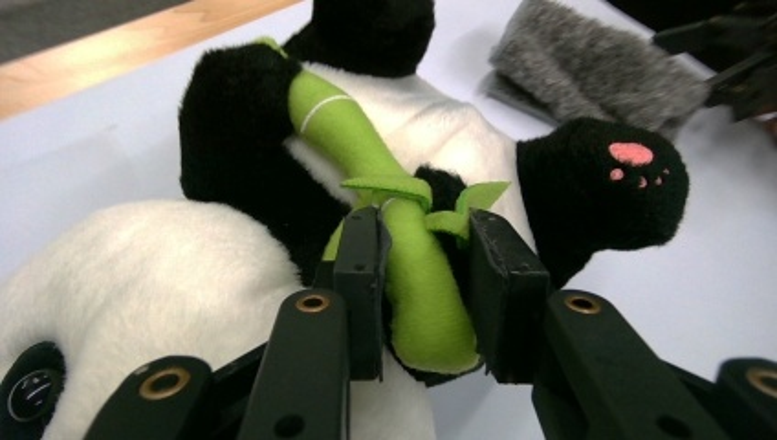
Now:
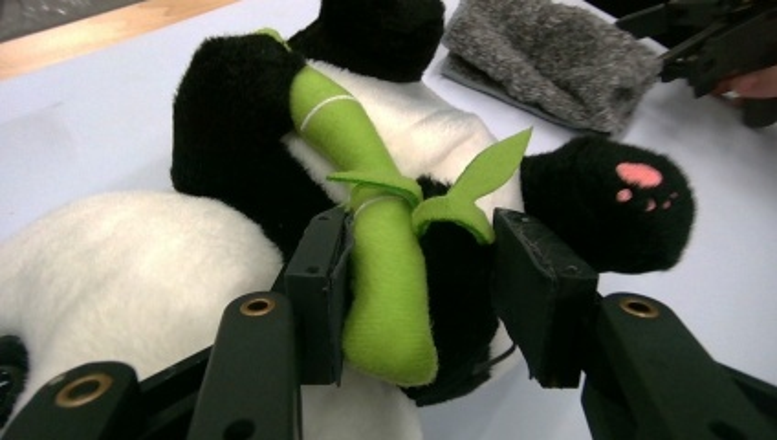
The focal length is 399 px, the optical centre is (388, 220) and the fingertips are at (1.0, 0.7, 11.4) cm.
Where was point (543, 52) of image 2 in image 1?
[589, 74]
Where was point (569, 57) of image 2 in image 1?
[615, 81]
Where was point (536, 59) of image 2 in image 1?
[581, 81]
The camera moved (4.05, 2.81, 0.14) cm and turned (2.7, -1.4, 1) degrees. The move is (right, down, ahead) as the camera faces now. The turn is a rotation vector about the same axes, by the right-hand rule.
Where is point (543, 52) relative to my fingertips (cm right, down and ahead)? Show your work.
Same point in image 1: (589, 74)
Lens distortion: small
Without the rotation = (589, 74) rotated by (-2.7, 1.4, -1) degrees = (596, 90)
Shift in x = 596 - 543 = 53 px
Pixels from centre = 596 - 388 = 208 px
Depth = (focal length × move right - pixels from centre × move ahead) / shift = (399 × 4.05 - 208 × 0.14) / 53 = (1615.95 - 29.12) / 53 = 1586.83 / 53 = 29.9 cm
Right of the camera = (x - centre x) × depth / focal length = (543 - 388) × 29.9 / 399 = 11.6 cm
Down from the camera = (y - centre y) × depth / focal length = (52 - 220) × 29.9 / 399 = -12.6 cm
Offset = (right, down, depth) - fingertips = (11.6, -12.6, 29.9) - (1.0, 0.7, 11.4) = (10.6, -13.3, 18.5) cm
Between the fingers? no
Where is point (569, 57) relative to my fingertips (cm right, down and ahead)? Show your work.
Same point in image 1: (615, 81)
Lens distortion: small
Without the rotation = (615, 81) rotated by (-2.7, 1.4, -1) degrees = (622, 96)
Shift in x = 622 - 569 = 53 px
Pixels from centre = 622 - 388 = 234 px
Depth = (focal length × move right - pixels from centre × move ahead) / shift = (399 × 4.05 - 234 × 0.14) / 53 = (1615.95 - 32.76) / 53 = 1583.19 / 53 = 29.9 cm
Right of the camera = (x - centre x) × depth / focal length = (569 - 388) × 29.9 / 399 = 13.6 cm
Down from the camera = (y - centre y) × depth / focal length = (57 - 220) × 29.9 / 399 = -12.2 cm
Offset = (right, down, depth) - fingertips = (13.6, -12.2, 29.9) - (1.0, 0.7, 11.4) = (12.6, -12.9, 18.5) cm
Between the fingers? no
